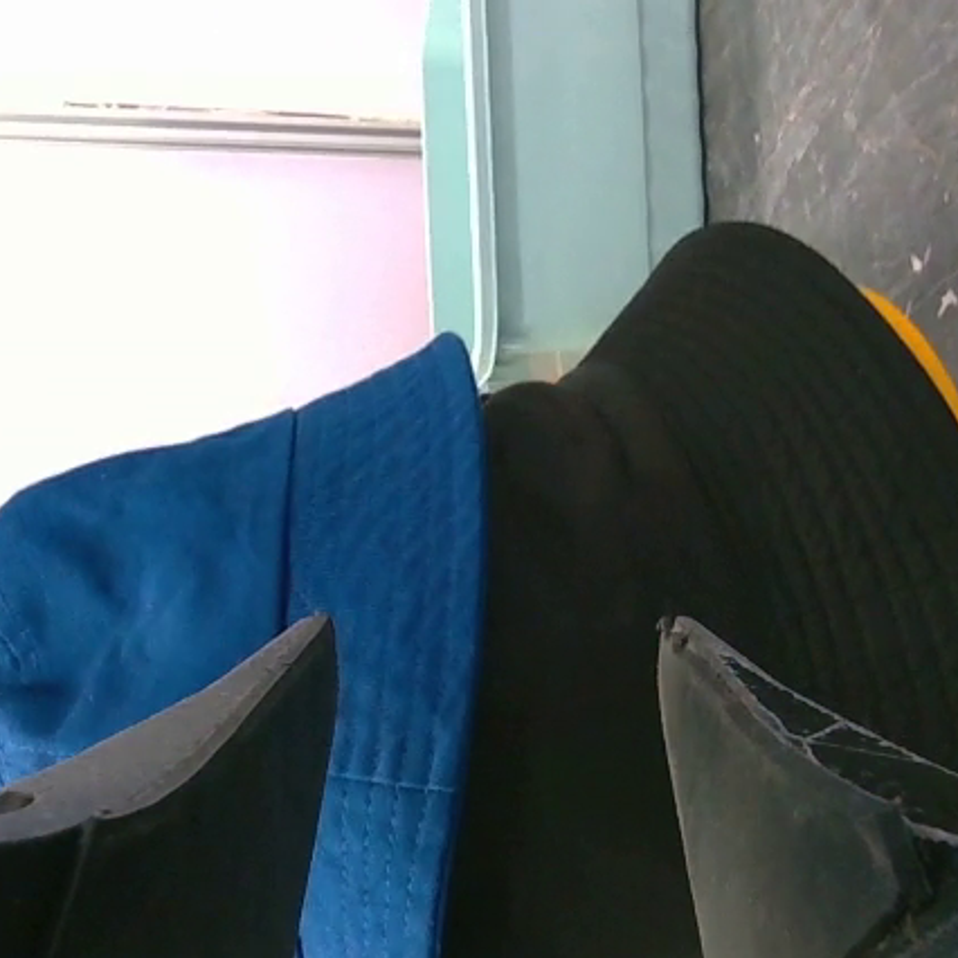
How far forward along the gripper's pointing direction does the black fabric hat at <824, 444> sit relative to the gripper's fingertips in centimetres?
=> 6.1 cm
Horizontal alignment with the blue hat at <133, 574> requires moving which way, left or right?
=> left
Relative to my fingertips, how far to the side is the black fabric hat at <824, 444> in centimetres?
=> 7.4 cm to the right
how far ahead along the gripper direction is the blue hat at <133, 574>
Measure in centimetres.
=> 4.3 cm
